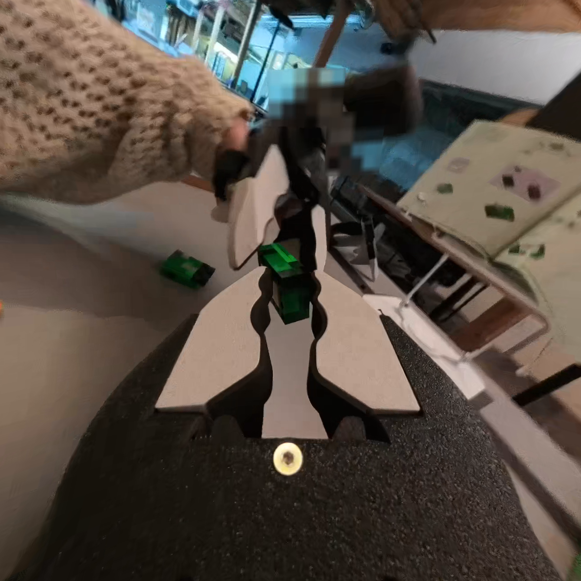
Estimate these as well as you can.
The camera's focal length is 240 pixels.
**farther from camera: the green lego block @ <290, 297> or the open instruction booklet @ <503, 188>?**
The open instruction booklet

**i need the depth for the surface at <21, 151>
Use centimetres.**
16.4 cm

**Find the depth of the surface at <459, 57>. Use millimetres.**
3649 mm

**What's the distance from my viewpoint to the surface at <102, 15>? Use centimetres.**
16.7 cm

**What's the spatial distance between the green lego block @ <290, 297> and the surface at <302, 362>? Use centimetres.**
15.4 cm

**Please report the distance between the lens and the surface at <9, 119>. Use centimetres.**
15.6 cm

